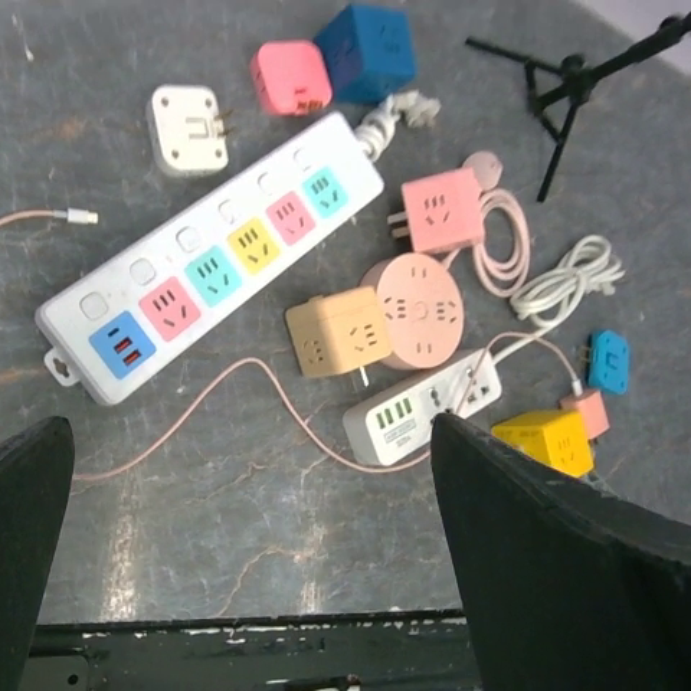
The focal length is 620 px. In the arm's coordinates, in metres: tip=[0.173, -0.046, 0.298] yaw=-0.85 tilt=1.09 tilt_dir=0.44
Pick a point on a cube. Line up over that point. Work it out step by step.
Cube: pixel (363, 42)
Where the gripper would land: (44, 433)
Offset right in the image ~ 0.224 m
Offset up in the image ~ 0.309 m
Image right, in the arm's axes = (cos(yaw), sin(yaw)) = (cos(-0.85), sin(-0.85)) = (0.660, -0.751)
Image up, in the arm's axes = (-sin(yaw), cos(yaw)) = (0.751, 0.660)
Move = offset right * image right + offset up * image up = 0.224 * (0.660, -0.751) + 0.309 * (0.751, 0.660) = (0.380, 0.036) m
Goal = tip + move = (0.173, -0.046) + (0.380, 0.036) = (0.553, -0.010) m
Length of the move = sqrt(0.380**2 + 0.036**2) = 0.382 m
Lined up before the move (within 0.02 m)? 0.382 >= 0.02, so no
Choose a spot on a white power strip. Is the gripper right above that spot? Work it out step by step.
White power strip: pixel (147, 303)
Where the gripper would land: (44, 433)
Offset right in the image ~ 0.058 m
Offset up in the image ~ 0.086 m
Image right, in the arm's axes = (cos(yaw), sin(yaw)) = (cos(-0.85), sin(-0.85)) = (0.660, -0.751)
Image up, in the arm's axes = (-sin(yaw), cos(yaw)) = (0.751, 0.660)
Move = offset right * image right + offset up * image up = 0.058 * (0.660, -0.751) + 0.086 * (0.751, 0.660) = (0.103, 0.013) m
Goal = tip + move = (0.173, -0.046) + (0.103, 0.013) = (0.276, -0.033) m
Length of the move = sqrt(0.103**2 + 0.013**2) = 0.104 m
Lined up (within 0.02 m)? 0.104 >= 0.02, so no
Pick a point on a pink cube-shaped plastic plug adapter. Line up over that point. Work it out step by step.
Pink cube-shaped plastic plug adapter: pixel (287, 64)
Where the gripper would land: (44, 433)
Offset right in the image ~ 0.178 m
Offset up in the image ~ 0.301 m
Image right, in the arm's axes = (cos(yaw), sin(yaw)) = (cos(-0.85), sin(-0.85)) = (0.660, -0.751)
Image up, in the arm's axes = (-sin(yaw), cos(yaw)) = (0.751, 0.660)
Move = offset right * image right + offset up * image up = 0.178 * (0.660, -0.751) + 0.301 * (0.751, 0.660) = (0.344, 0.065) m
Goal = tip + move = (0.173, -0.046) + (0.344, 0.065) = (0.517, 0.019) m
Length of the move = sqrt(0.344**2 + 0.065**2) = 0.350 m
Lined up before the move (within 0.02 m)? 0.350 >= 0.02, so no
